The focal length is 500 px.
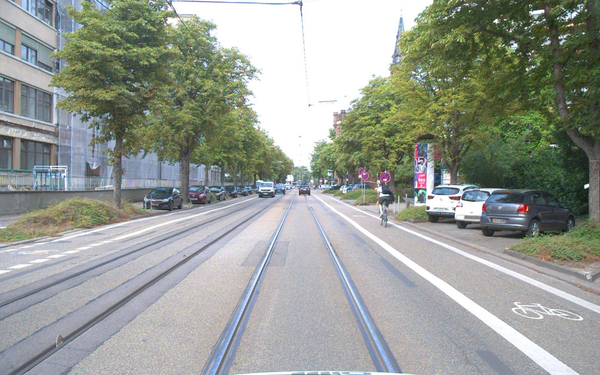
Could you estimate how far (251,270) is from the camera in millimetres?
9064

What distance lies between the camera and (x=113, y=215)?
840 inches

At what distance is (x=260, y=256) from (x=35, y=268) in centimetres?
433

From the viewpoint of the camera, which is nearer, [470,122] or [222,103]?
[470,122]

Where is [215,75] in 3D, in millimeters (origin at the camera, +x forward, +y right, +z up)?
(36597, -6477, 7533)

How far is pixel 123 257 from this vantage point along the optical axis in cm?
1057

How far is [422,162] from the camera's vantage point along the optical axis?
29283 millimetres

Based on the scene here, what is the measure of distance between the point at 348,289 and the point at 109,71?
17832 mm

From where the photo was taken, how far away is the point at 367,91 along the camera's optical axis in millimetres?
46180

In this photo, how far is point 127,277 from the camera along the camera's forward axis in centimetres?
817

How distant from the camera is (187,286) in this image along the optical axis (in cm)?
753

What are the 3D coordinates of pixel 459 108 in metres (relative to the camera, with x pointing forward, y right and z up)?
(23.79, 7.31, 3.39)

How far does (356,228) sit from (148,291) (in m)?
11.9

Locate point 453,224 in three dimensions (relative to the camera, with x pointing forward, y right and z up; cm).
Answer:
(2099, 618, -158)

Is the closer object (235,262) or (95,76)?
(235,262)

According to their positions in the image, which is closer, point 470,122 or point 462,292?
point 462,292

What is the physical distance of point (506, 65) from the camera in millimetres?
17206

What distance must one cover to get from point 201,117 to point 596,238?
2724cm

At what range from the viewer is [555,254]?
10.5 m

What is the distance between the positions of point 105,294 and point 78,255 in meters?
4.61

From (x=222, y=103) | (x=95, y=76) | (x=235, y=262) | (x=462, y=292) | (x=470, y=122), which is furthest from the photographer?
(x=222, y=103)

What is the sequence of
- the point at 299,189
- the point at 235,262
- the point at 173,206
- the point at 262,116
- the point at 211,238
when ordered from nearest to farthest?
the point at 235,262
the point at 211,238
the point at 173,206
the point at 262,116
the point at 299,189

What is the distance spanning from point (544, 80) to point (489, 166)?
614 inches
